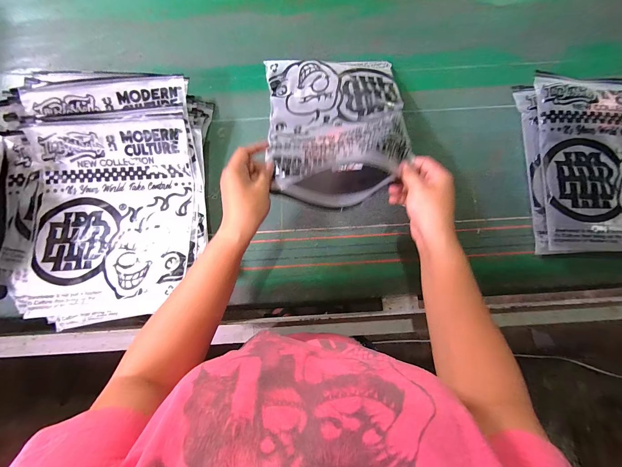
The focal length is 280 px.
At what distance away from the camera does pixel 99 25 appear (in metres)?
0.553

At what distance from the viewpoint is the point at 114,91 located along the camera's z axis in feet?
1.493

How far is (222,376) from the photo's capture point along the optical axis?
232mm

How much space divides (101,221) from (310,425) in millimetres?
458

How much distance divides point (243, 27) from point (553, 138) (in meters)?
0.598

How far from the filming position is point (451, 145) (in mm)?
510

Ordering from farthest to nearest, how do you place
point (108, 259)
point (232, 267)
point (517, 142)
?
point (517, 142), point (108, 259), point (232, 267)

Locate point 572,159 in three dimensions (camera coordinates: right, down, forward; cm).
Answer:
(44.1, -12.5, 46.4)

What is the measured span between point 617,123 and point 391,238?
43.3 centimetres

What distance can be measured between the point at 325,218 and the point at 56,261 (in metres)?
0.436

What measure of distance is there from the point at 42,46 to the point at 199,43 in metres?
0.325

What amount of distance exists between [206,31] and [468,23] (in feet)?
1.748

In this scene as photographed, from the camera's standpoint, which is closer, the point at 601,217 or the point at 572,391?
the point at 601,217

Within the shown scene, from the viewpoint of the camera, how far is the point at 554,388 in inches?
53.19

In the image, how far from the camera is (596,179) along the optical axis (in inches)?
17.98

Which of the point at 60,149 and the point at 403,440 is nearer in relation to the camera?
the point at 403,440

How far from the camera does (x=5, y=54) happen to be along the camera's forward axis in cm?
55.2

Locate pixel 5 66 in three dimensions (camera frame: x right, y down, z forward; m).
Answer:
(-0.607, -0.331, 0.547)

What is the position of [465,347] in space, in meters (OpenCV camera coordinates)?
(0.175, 0.129, 0.313)

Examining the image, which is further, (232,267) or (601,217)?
(601,217)

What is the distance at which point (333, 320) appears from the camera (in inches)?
17.21

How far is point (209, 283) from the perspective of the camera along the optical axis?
1.082ft

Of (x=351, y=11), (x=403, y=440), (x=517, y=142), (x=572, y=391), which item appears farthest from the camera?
(x=572, y=391)
